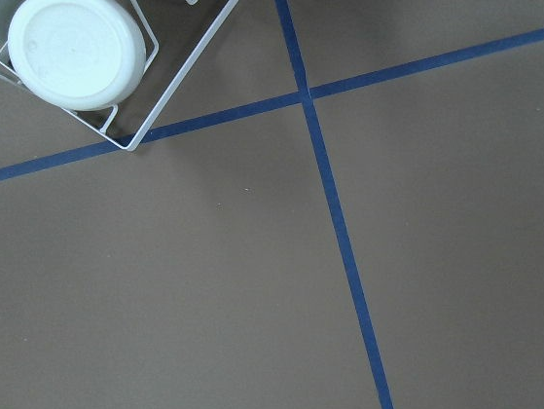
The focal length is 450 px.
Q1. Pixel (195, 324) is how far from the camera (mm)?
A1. It's about 376 millimeters away.

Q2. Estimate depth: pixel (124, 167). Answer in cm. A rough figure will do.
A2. Roughly 38 centimeters.

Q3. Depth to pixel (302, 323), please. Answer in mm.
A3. Pixel (302, 323) sits about 376 millimeters away.

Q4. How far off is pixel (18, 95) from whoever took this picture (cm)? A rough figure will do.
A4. That's 38 centimeters.

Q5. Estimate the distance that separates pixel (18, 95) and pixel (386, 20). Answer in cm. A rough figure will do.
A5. Roughly 31 centimeters.

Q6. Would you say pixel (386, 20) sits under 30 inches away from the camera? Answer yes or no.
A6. yes

